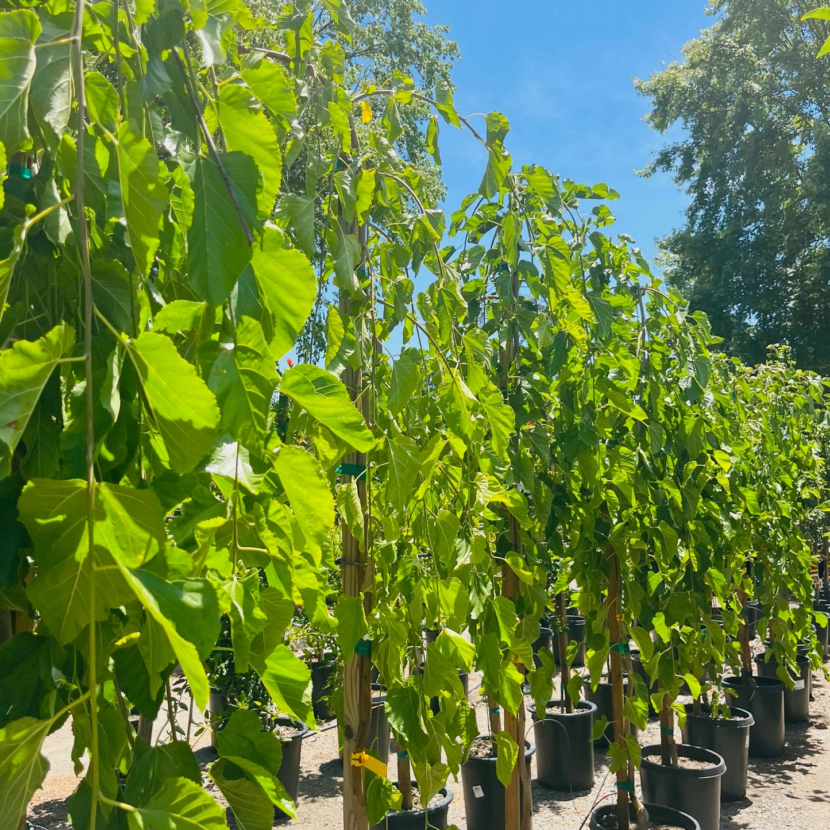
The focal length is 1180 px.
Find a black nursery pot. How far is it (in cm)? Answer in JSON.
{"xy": [290, 760], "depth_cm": 397.0}
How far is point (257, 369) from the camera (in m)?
1.784
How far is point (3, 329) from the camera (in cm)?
181.4
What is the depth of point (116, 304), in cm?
180.5
